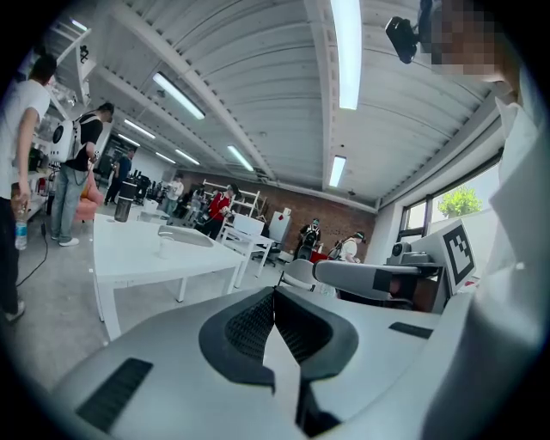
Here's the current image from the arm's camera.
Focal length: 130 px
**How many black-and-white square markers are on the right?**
Just one.

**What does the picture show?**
A fisheye view over a gripper's dark jaws of a busy workshop-like room with white tables, several people and long ceiling lights.

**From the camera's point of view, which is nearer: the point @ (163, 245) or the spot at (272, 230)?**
the point @ (163, 245)

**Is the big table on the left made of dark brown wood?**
No, the big table on the left is white.

